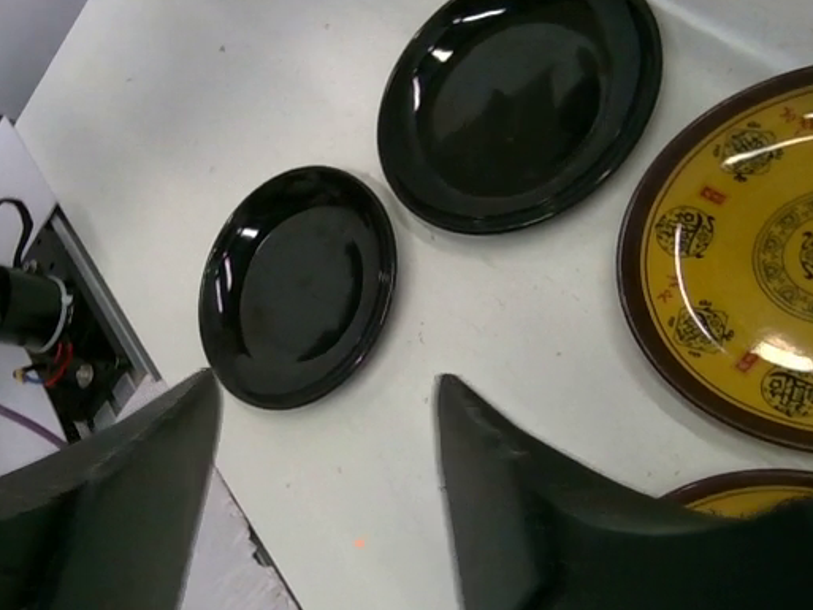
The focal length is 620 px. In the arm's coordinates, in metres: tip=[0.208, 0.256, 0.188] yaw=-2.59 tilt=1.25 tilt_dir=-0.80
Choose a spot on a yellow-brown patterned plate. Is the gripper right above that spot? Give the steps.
Yellow-brown patterned plate: at (740, 228)
Where the gripper would land: (546, 447)
Gap right in the image ≈ 0.091 m
Gap up in the image ≈ 0.085 m
Image right, in the arm's axes = (cos(yaw), sin(yaw)) = (cos(-2.59), sin(-2.59)) = (-0.852, -0.524)
Image up, in the arm's axes = (-sin(yaw), cos(yaw)) = (0.524, -0.852)
Move = gap right * image right + gap up * image up = 0.091 * (-0.852, -0.524) + 0.085 * (0.524, -0.852) = (-0.033, -0.120) m
Target = tip + move = (0.208, 0.256) + (-0.033, -0.120) = (0.175, 0.136) m
Length of the move = sqrt((-0.033)^2 + (-0.120)^2) = 0.124 m
Lined up (within 0.02 m)? 0.124 >= 0.02, so no
